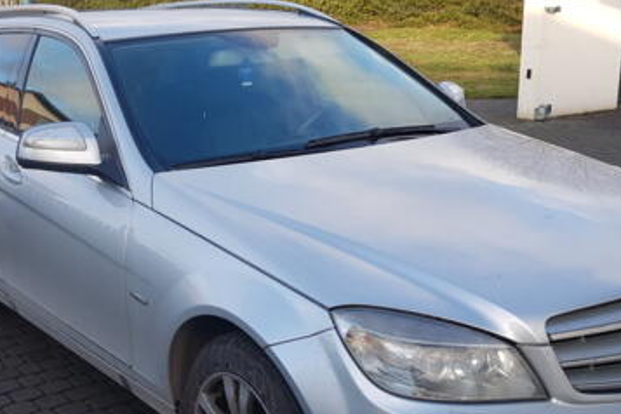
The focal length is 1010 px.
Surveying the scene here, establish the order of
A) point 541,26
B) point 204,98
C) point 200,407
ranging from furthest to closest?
point 541,26 → point 204,98 → point 200,407

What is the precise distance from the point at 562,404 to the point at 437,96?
97.2 inches

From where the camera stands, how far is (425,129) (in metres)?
4.53

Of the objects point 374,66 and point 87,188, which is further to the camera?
point 374,66

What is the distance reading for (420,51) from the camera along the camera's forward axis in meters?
26.5

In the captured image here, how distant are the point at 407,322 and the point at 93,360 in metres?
1.83

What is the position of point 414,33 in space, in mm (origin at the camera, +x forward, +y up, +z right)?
(31739, 5249, 3141)

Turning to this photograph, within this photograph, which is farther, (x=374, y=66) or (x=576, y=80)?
(x=576, y=80)

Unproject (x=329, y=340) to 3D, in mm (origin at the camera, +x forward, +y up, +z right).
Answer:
(2915, -384, 55)

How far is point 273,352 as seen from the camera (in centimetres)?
301

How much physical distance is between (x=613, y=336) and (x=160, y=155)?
70.3 inches

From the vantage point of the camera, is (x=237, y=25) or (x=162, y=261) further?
(x=237, y=25)

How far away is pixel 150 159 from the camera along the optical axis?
3.84 m

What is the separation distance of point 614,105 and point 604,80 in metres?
0.51

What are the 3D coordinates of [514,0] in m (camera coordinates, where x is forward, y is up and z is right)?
(32.65, 6.36, 6.26)

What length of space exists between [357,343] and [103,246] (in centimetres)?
140

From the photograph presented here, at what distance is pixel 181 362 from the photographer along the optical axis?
360 cm

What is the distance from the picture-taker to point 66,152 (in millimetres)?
3919

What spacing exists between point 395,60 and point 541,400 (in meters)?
2.77

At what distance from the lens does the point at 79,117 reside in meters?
4.30

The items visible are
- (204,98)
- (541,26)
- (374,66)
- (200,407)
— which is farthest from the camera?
(541,26)

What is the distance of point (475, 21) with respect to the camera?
3324cm

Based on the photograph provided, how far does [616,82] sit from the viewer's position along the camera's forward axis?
16084 millimetres
